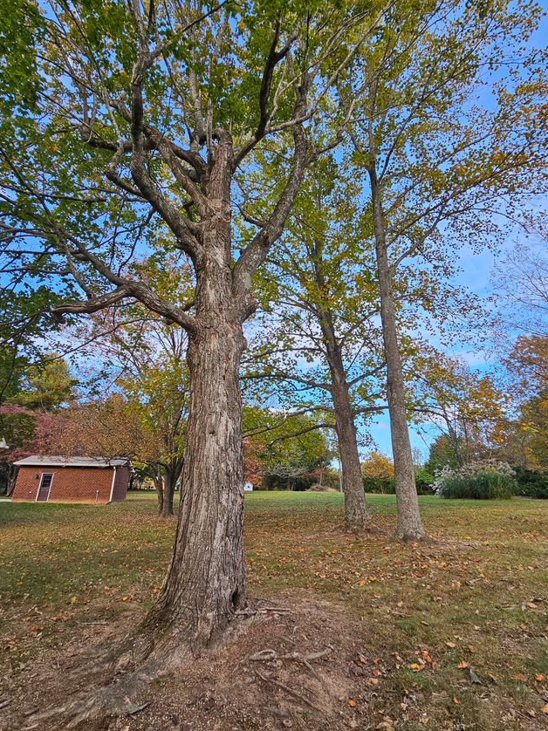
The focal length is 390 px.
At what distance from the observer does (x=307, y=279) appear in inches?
431

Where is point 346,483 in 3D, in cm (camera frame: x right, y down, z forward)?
(186, 300, 1019)

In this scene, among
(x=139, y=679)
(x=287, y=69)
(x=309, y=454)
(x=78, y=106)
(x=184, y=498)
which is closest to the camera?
(x=139, y=679)

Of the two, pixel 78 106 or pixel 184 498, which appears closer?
pixel 184 498

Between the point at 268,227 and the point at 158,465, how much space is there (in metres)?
14.3

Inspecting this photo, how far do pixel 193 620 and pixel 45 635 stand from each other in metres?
2.08

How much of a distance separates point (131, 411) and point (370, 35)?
1004 cm

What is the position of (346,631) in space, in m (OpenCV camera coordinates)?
(0.71, 2.60, 3.97)

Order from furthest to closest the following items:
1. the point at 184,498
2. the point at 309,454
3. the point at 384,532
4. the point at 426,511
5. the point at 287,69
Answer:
the point at 426,511 → the point at 309,454 → the point at 384,532 → the point at 287,69 → the point at 184,498

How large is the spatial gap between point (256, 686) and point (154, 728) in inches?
29.3

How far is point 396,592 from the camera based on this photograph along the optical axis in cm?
514

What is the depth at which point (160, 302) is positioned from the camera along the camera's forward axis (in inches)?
157

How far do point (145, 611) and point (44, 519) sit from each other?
15.0m

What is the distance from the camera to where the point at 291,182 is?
5.55m

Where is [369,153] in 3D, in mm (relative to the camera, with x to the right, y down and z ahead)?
(2524, -5636, 10005)

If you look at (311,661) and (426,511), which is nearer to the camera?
(311,661)

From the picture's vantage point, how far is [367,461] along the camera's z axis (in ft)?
137

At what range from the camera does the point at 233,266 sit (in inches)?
202

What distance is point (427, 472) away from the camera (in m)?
27.9

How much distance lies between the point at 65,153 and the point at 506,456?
2587 centimetres

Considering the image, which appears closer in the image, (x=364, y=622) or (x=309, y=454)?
(x=364, y=622)

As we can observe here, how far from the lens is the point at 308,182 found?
35.1 feet

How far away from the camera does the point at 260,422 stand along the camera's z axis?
34.9 ft
